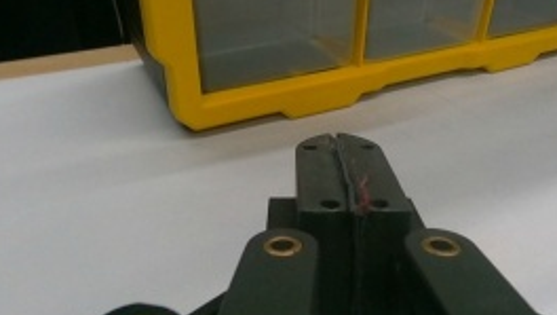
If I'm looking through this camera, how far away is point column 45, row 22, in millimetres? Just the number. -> 1621
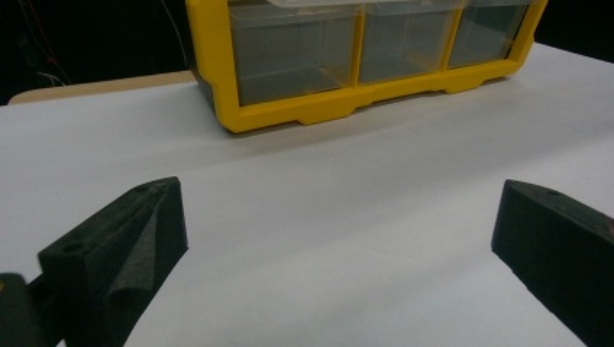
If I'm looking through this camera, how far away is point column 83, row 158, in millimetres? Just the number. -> 252
